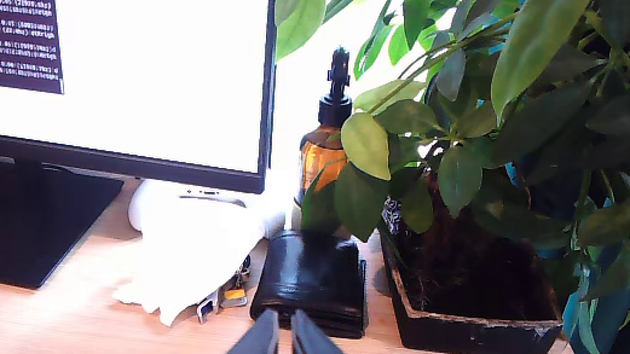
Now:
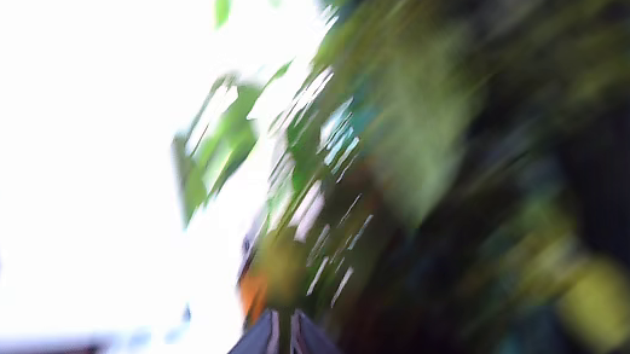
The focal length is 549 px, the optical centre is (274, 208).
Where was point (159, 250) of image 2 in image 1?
[227, 110]
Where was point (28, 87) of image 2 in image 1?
out of view
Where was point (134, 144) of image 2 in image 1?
out of view
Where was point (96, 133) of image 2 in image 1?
out of view
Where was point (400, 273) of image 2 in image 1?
[497, 199]
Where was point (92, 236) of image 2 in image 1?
[155, 77]
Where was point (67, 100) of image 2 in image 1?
out of view
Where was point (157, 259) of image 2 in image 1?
[224, 119]
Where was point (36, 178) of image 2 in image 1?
out of view
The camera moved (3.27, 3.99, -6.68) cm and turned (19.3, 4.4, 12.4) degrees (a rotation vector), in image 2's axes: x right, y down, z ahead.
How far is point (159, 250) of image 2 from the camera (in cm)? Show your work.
Match in image 1: (227, 110)
Lens distortion: small
Corrected for the turn = (227, 110) rotated by (-19.3, -4.4, -12.4) degrees = (184, 313)
Shift in y = 313 - 250 = 63 px
Pixels from centre = 313 - 208 = 105 px
Depth = (focal length * move down - pixels from centre * move ahead) / shift = (549 * 3.99 - 105 * (-6.68)) / 63 = (2190.51 - (-701.4)) / 63 = 2891.91 / 63 = 45.9 cm
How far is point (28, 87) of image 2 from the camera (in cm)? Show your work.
Match in image 1: out of view, so can't triangulate
Depth by eye ~ 44.4 cm
